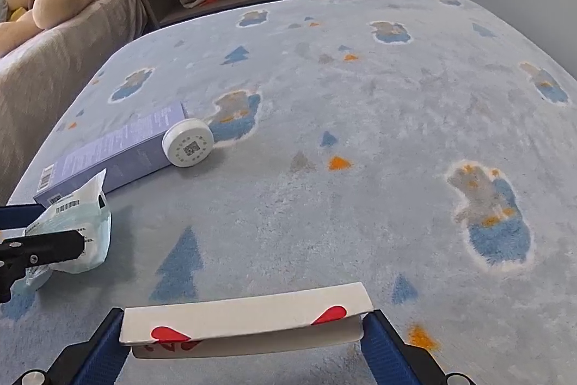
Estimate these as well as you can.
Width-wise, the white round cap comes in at 4 cm.
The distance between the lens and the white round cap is 24 cm.
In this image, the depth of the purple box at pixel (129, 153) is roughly 25 cm.
